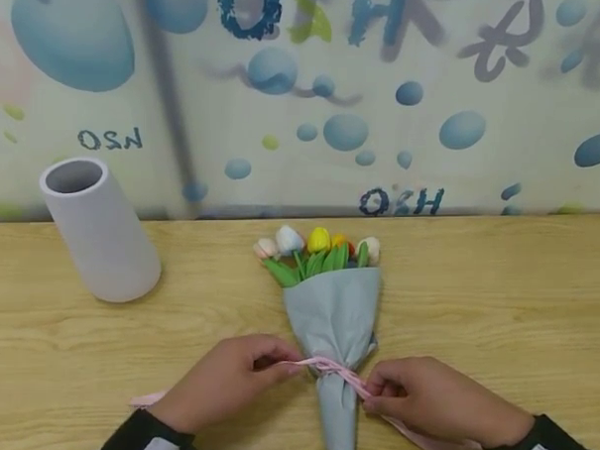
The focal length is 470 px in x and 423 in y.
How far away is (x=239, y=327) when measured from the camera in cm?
56.8

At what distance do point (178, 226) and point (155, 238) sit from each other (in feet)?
0.127

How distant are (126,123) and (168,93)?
75mm

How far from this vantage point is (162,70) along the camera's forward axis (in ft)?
1.756

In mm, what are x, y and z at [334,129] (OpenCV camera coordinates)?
(45, -139, 627)

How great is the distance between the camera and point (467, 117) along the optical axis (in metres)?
0.613

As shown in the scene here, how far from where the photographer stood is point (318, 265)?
2.022 feet

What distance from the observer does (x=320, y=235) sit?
65.0 centimetres

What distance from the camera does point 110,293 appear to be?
573 millimetres

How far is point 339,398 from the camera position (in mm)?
473

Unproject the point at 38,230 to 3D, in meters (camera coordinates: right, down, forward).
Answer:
(-0.391, 0.009, 0.699)

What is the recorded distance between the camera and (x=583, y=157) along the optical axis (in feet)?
2.030

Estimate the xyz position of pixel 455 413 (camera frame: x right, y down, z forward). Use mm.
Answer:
(134, 182, 401)

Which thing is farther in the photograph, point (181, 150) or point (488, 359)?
point (181, 150)

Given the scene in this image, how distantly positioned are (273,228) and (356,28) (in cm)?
31.2

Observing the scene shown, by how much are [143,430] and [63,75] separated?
1.379ft

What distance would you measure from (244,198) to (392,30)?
1.047 ft

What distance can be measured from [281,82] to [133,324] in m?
0.374

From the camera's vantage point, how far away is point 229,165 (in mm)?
665
